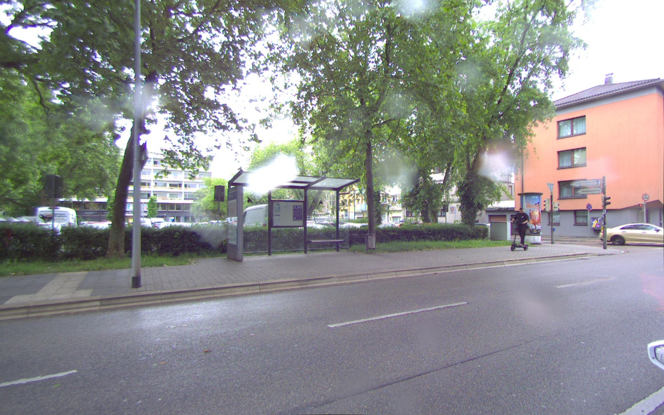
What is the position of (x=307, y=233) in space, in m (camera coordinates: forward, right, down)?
(15.90, -1.24, 1.08)

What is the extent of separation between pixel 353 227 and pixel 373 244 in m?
2.94

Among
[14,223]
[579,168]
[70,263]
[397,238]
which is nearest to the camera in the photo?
[70,263]

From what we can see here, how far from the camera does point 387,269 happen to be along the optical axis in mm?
9575

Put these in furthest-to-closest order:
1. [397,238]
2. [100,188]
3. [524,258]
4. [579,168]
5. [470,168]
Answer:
[100,188]
[579,168]
[470,168]
[397,238]
[524,258]

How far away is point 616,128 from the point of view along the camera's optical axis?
28.6m

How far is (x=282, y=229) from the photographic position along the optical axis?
15871mm

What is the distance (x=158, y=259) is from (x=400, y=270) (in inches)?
280

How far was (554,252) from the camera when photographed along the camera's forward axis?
1411 cm

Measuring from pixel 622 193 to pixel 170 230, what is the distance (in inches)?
1335

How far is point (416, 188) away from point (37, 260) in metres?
22.6

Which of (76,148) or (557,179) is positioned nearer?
(557,179)

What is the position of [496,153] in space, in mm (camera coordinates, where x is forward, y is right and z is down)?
(19364, 9202, -3085)

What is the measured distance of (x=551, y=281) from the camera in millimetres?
8311

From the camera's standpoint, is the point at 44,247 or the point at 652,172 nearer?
the point at 44,247

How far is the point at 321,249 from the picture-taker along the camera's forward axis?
1373 cm

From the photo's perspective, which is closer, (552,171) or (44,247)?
(44,247)

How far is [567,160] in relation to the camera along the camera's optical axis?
32318 mm

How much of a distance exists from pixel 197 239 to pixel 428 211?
1943 centimetres

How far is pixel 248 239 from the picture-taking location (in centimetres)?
1429

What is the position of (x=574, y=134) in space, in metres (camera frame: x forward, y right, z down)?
(31.26, 21.99, -6.71)

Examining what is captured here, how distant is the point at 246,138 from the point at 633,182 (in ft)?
102

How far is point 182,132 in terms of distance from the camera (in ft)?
46.7
